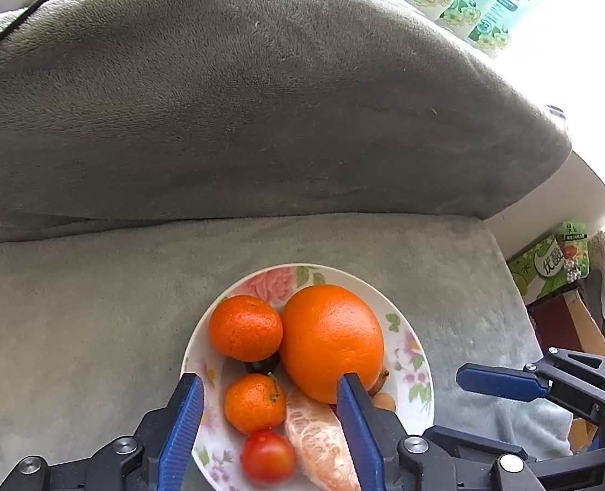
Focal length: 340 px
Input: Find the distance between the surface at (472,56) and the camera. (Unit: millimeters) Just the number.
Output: 199
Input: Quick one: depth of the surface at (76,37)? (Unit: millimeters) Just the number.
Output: 93
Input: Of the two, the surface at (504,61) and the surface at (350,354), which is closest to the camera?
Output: surface at (350,354)
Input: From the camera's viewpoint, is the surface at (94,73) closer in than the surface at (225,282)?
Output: yep
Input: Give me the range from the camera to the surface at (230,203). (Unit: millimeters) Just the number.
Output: 257
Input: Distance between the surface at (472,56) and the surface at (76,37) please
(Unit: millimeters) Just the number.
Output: 246
